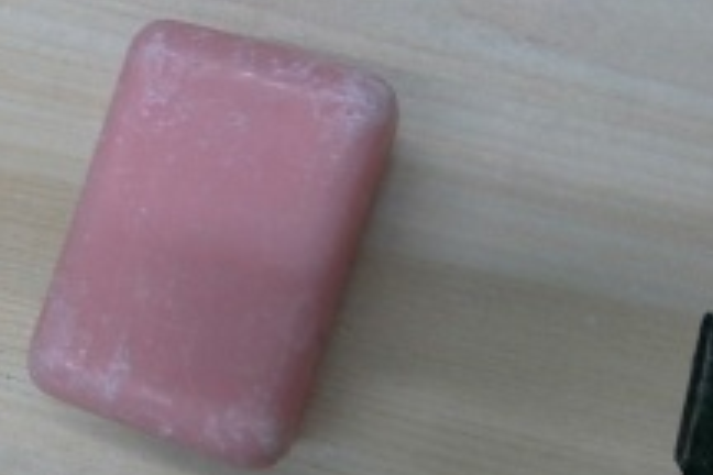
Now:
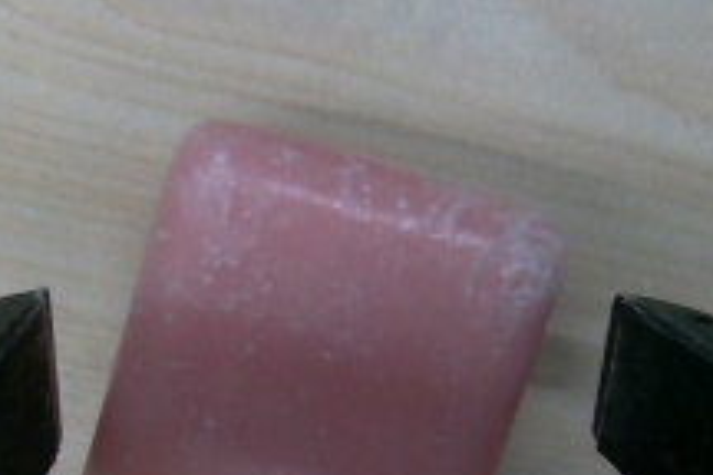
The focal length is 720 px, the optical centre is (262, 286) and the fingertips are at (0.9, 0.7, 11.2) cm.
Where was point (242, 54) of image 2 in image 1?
[198, 1]
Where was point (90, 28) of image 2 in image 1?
out of view
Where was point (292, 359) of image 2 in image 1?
[199, 165]
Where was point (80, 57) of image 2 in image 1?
[86, 5]
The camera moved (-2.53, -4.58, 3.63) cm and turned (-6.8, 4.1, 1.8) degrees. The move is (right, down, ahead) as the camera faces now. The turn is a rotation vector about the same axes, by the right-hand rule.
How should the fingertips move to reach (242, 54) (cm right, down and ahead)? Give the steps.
Match in image 1: (198, 1)
Lens distortion: small
Without the rotation = (198, 1) rotated by (6.8, -4.1, -1.8) degrees = (129, -103)
Shift in y = -103 - 54 = -157 px
Pixels from centre = -103 - 286 = -389 px
Depth = (focal length · move down - pixels from centre · move ahead) / shift = (720 · (-4.58) - (-389) · 3.63) / (-157) = (-3297.6 - (-1412.07)) / (-157) = -1885.53 / (-157) = 12.0 cm
Right of the camera = (x - centre x) · depth / focal length = (242 - 262) · 12.0 / 720 = -0.3 cm
Down from the camera = (y - centre y) · depth / focal length = (54 - 286) · 12.0 / 720 = -3.9 cm
Offset = (right, down, depth) - fingertips = (-0.3, -3.9, 12.0) - (0.9, 0.7, 11.2) = (-1.2, -4.6, 0.8) cm
Between the fingers? no
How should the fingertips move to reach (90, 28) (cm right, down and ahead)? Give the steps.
Match in image 1: out of view, so can't triangulate
Depth ≈ 12.0 cm
Right of the camera = (x - centre x) · depth / focal length = (90 - 262) · 12.0 / 720 = -2.9 cm
Down from the camera = (y - centre y) · depth / focal length = (28 - 286) · 12.0 / 720 = -4.3 cm
Offset = (right, down, depth) - fingertips = (-2.9, -4.3, 12.0) - (0.9, 0.7, 11.2) = (-3.8, -5.0, 0.8) cm
Between the fingers? no
